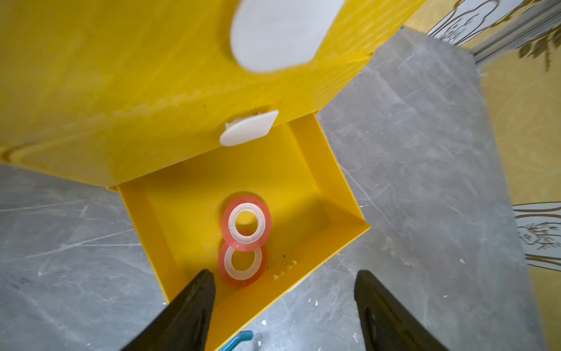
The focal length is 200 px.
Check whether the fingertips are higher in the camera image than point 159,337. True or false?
True.
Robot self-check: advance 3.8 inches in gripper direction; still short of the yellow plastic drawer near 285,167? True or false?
true
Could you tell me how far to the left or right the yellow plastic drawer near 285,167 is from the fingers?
Should be 0.2 inches to the right.
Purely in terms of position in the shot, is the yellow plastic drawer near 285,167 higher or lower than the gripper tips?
The yellow plastic drawer near 285,167 is higher in the shot.
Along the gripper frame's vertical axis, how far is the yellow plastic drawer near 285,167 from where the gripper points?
Move the gripper 1.0 inches down.
